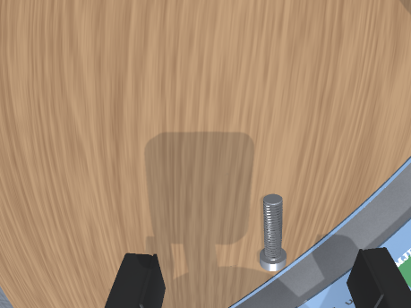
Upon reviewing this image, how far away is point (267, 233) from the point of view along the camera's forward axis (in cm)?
10.9

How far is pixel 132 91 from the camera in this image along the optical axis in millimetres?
99

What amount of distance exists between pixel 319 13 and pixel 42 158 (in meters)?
0.129

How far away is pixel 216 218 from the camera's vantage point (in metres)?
0.117

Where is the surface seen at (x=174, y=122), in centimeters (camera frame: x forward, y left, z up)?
(10.3, 1.2, 1.2)

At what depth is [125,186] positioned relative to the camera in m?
0.114

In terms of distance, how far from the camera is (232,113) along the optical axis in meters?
0.100

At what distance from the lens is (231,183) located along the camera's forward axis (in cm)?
11.0

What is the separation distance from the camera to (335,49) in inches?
3.44

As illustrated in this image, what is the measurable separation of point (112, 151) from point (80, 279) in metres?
0.089

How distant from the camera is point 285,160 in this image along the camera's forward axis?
105 millimetres

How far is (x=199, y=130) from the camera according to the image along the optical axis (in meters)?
0.103

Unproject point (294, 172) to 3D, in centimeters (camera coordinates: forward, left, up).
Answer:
(10.7, -3.6, -0.7)

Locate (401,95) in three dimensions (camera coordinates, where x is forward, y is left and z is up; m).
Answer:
(0.090, -0.079, 0.025)
